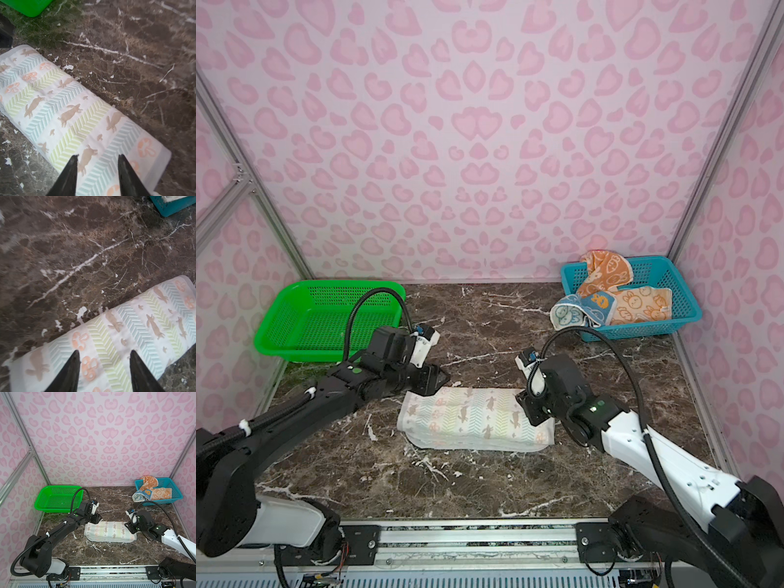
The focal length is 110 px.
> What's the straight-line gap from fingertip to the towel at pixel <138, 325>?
0.122 meters
